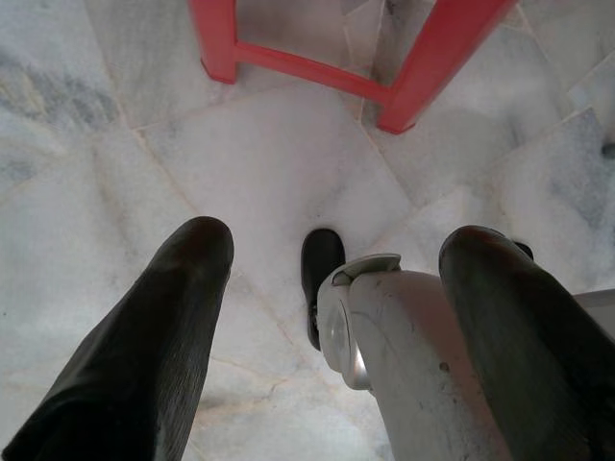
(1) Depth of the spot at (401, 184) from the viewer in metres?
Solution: 0.624 m, roughly.
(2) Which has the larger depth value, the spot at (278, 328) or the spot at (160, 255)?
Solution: Probably the spot at (278, 328).
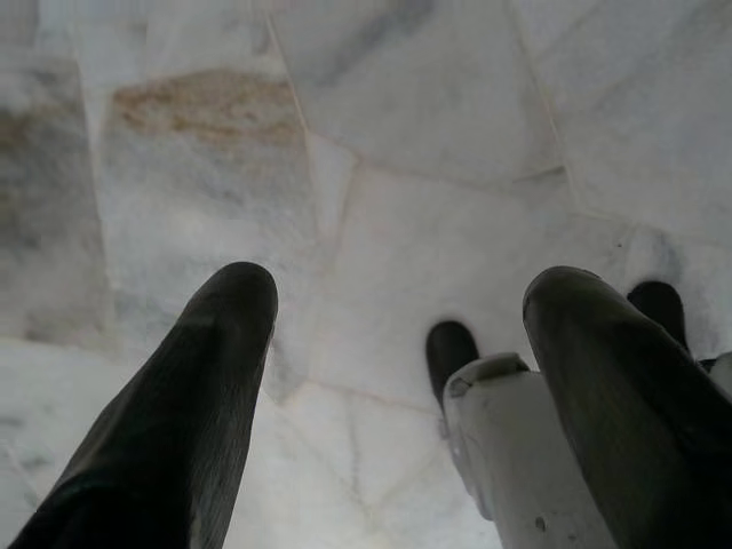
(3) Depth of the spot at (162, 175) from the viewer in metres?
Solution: 0.660 m, roughly.
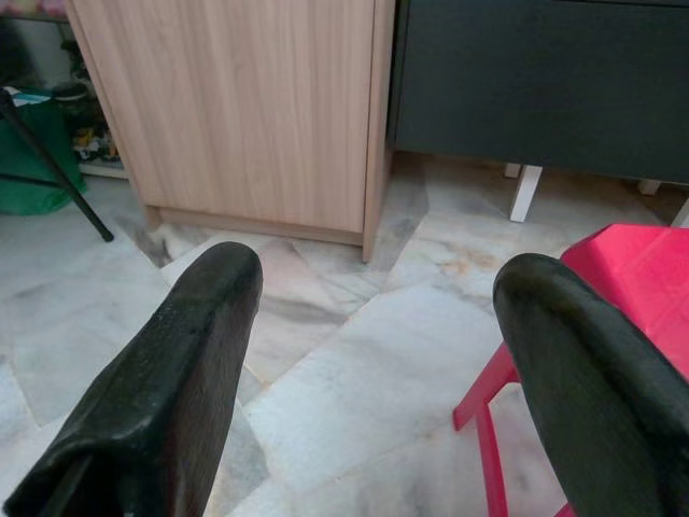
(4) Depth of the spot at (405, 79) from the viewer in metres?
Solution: 0.889 m, roughly.
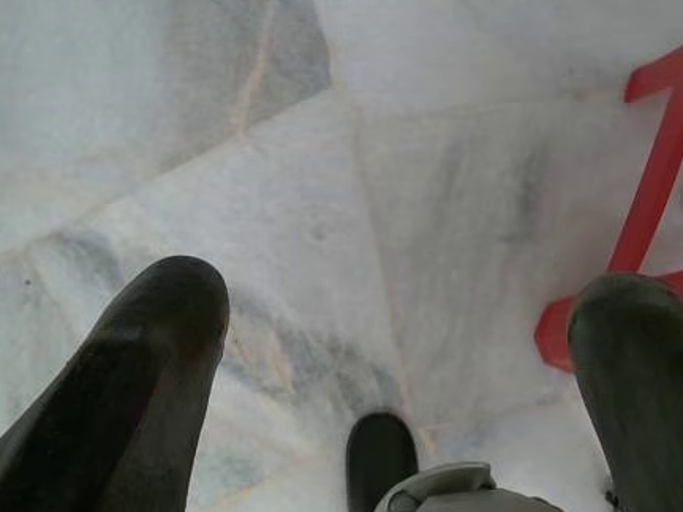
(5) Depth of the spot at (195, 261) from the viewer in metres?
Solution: 0.106 m, roughly.
